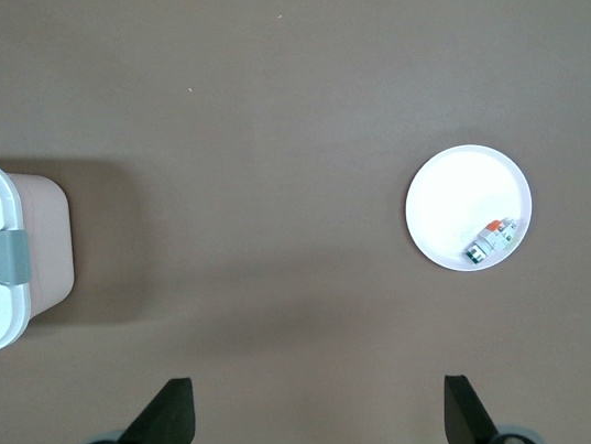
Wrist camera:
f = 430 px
### Can you estimate how wide the white plate actually is?
18.8 centimetres.

